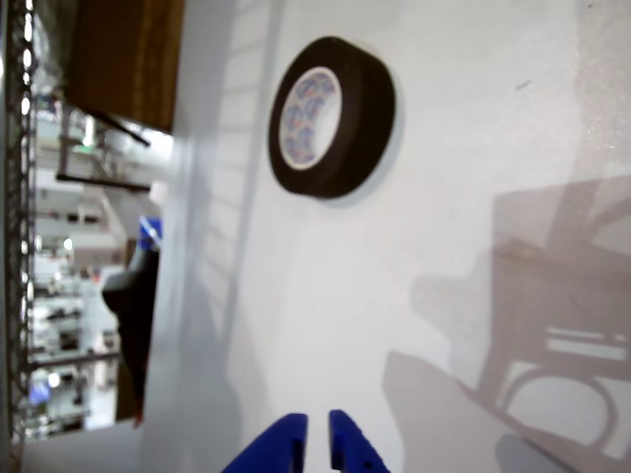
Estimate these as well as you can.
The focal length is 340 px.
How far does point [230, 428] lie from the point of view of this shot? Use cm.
23.8 centimetres.
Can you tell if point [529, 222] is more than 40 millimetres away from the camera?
Yep.
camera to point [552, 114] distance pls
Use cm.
8.2 centimetres.
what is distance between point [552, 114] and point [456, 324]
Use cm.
6.1 centimetres.
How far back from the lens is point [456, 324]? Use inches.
4.1 inches.
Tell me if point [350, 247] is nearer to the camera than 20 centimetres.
Yep.
